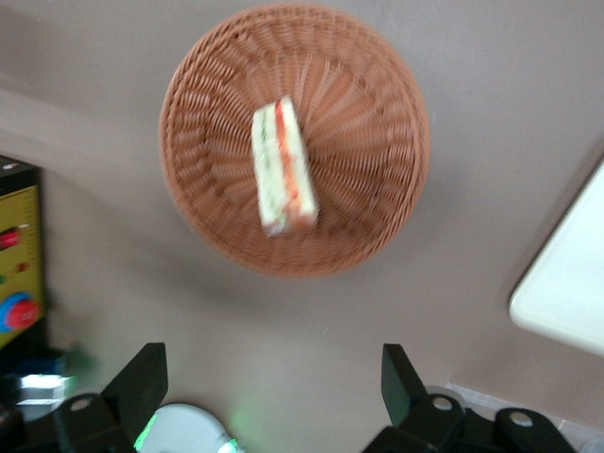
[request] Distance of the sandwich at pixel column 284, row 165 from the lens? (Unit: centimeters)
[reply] 36.1 centimeters.
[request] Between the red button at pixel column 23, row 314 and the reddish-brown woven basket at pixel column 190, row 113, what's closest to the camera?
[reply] The reddish-brown woven basket.
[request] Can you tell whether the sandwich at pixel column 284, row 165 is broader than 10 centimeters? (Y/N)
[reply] N.
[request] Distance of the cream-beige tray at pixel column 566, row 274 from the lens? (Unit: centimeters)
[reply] 45.8 centimeters.
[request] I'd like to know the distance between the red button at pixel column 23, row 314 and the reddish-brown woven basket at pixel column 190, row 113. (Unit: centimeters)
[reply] 38.1 centimeters.
